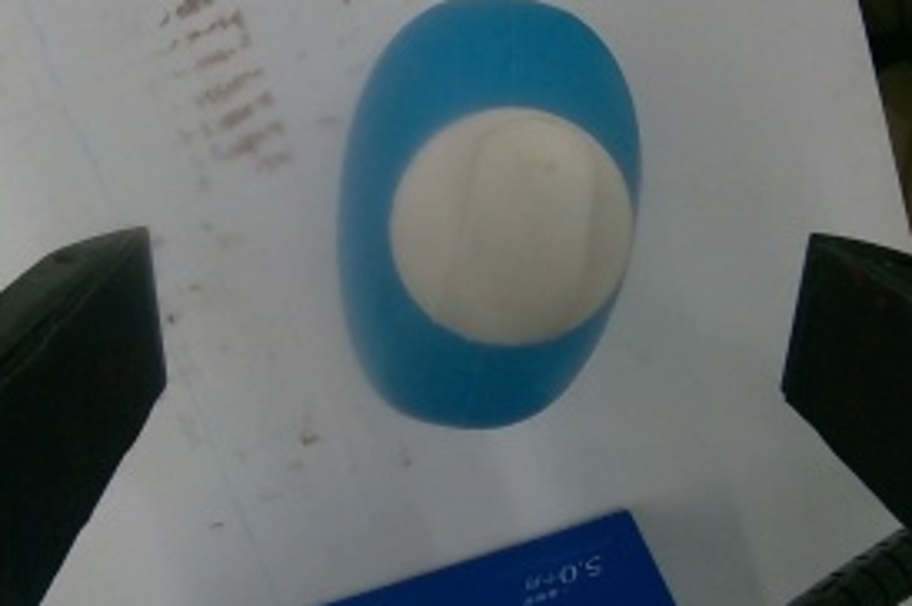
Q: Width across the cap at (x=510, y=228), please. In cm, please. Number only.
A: 3.2
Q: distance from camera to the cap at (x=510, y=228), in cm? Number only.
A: 9.2
